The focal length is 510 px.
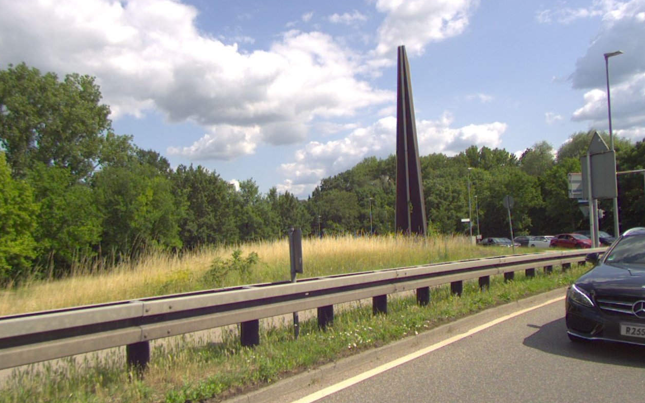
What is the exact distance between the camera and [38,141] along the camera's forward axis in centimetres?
6595

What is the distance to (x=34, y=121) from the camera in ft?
213

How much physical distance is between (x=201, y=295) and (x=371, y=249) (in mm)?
9806

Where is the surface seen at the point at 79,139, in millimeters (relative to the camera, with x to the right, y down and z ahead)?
(-35752, -8773, 73182)

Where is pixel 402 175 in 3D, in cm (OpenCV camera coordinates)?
(467, -148, 3098)

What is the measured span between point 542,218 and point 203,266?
7399 centimetres

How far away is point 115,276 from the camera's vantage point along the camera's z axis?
11878 mm

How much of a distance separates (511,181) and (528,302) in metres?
71.7

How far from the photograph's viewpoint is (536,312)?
351 inches

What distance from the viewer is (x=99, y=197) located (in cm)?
5635

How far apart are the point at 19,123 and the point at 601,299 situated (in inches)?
2878

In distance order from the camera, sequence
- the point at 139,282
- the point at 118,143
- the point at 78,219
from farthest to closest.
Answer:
the point at 118,143
the point at 78,219
the point at 139,282

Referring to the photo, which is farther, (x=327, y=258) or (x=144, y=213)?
(x=144, y=213)

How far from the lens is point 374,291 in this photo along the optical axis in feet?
21.6

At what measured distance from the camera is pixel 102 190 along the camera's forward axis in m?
57.9

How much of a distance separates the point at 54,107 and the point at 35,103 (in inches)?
123

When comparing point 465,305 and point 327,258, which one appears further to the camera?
point 327,258

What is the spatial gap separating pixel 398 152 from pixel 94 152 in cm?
5342

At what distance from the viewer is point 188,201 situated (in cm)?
7076

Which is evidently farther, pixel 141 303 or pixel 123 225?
pixel 123 225

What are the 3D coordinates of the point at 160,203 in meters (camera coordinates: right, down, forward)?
(-19.42, 0.24, 60.07)

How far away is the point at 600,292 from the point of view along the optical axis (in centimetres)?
643

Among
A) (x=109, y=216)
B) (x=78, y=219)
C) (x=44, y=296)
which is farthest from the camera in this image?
(x=109, y=216)
